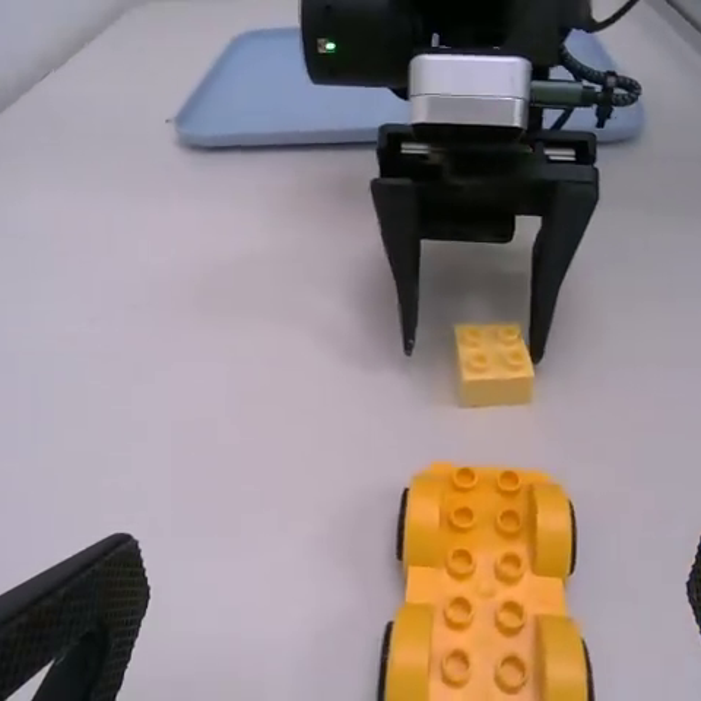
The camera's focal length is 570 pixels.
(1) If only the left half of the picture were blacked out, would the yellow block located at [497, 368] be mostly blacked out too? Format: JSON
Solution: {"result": "no"}
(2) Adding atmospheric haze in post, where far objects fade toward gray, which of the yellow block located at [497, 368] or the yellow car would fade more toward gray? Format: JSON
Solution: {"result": "the yellow block"}
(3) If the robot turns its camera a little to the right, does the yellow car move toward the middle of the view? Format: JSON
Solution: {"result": "yes"}
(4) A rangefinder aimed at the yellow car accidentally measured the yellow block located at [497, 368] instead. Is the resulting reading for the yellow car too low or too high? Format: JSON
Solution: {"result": "too high"}
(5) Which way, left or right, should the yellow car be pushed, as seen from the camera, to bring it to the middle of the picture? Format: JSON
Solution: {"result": "left"}
